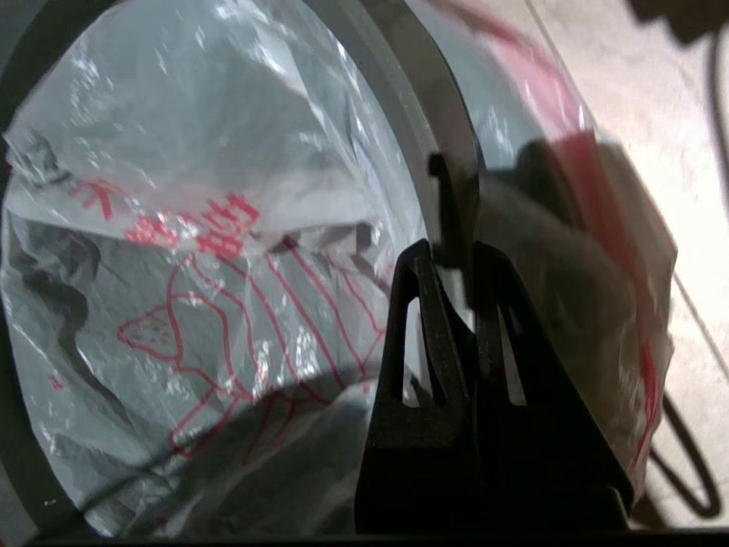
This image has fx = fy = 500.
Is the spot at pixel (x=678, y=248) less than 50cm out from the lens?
yes
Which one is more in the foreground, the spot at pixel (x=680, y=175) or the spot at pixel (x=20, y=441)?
spot at pixel (x=20, y=441)
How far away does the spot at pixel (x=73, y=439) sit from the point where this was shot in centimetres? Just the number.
23
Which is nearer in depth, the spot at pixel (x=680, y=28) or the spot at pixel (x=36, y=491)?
spot at pixel (x=36, y=491)
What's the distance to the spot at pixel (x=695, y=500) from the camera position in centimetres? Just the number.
39
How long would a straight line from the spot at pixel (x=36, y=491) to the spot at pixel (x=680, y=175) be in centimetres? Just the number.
45
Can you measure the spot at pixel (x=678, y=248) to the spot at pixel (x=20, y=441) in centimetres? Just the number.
44
